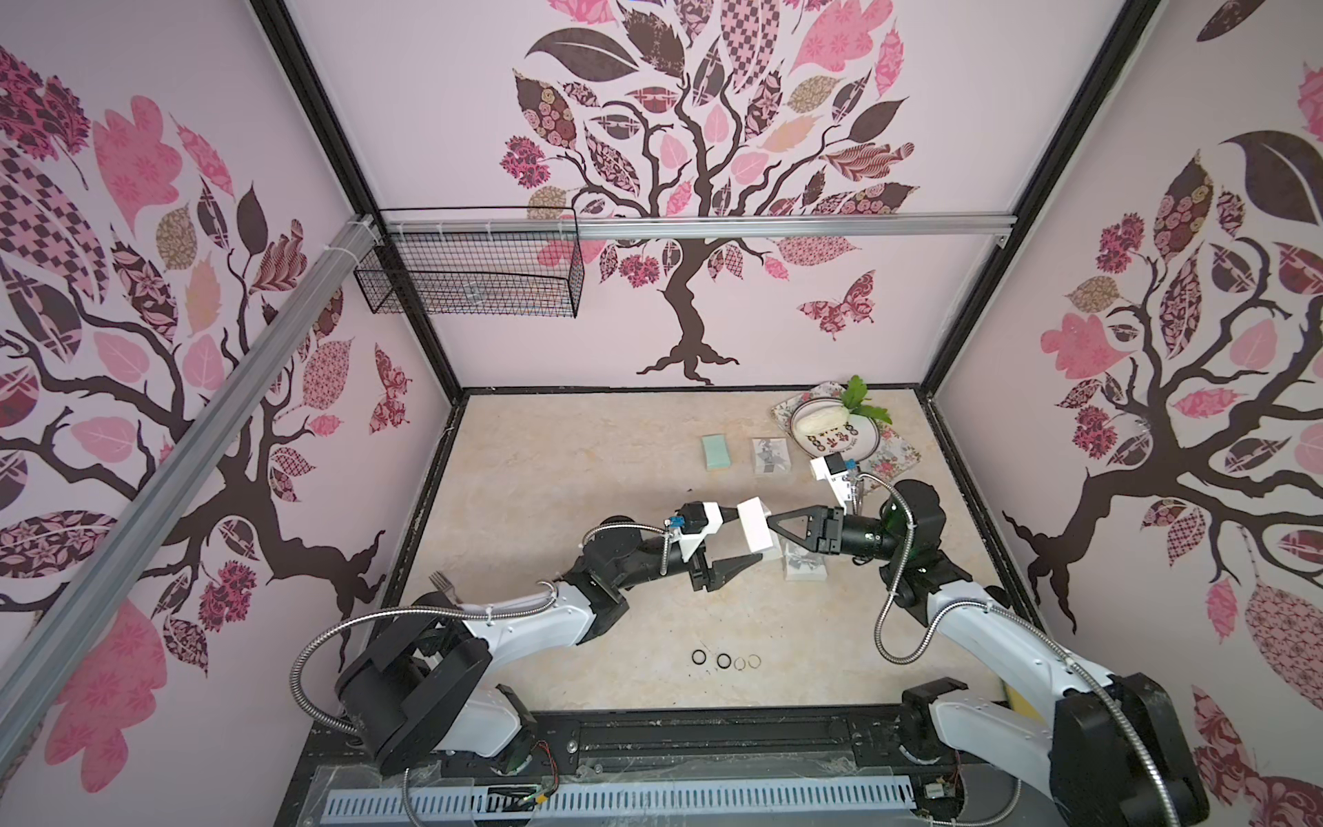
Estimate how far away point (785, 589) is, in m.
0.910
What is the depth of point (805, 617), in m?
0.883
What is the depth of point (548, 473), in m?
1.087
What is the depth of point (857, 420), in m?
1.144
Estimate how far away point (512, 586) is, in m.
0.915
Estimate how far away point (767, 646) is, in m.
0.853
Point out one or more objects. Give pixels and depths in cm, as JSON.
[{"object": "mint green box lid", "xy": [716, 455], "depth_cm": 107.4}, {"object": "black corner frame post", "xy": [1010, 251], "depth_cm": 96.5}, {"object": "white toy radish", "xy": [854, 399], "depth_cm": 116.1}, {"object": "white slotted cable duct", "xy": [821, 792], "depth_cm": 71.8}, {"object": "black base rail", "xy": [825, 742], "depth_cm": 76.3}, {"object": "black wire basket", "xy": [493, 262], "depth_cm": 96.9}]
